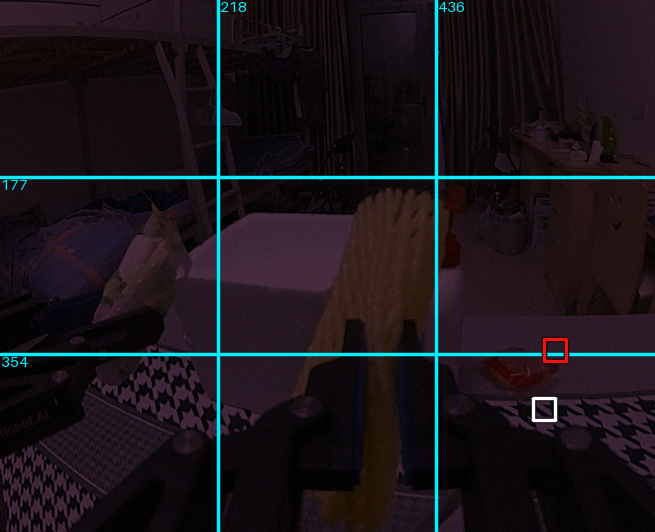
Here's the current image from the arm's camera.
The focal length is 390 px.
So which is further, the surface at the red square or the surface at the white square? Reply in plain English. For the surface at the red square versus the surface at the white square, the deeper object is the surface at the red square.
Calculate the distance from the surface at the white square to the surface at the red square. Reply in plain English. The Euclidean distance from the surface at the white square to the surface at the red square measures 0.11m.
